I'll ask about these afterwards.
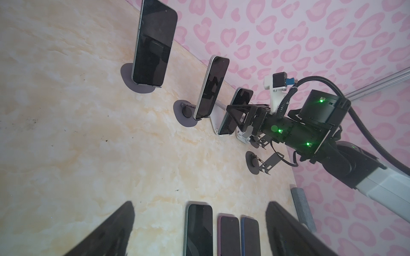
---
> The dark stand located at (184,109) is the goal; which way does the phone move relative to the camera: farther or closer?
farther
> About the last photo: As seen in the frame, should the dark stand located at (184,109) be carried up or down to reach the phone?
up
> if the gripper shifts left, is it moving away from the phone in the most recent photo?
No.
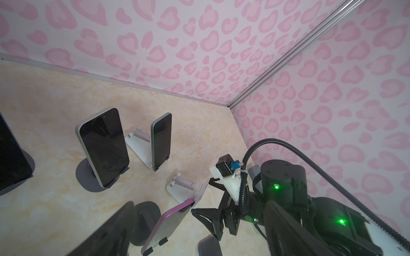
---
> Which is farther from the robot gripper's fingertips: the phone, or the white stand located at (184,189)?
white stand
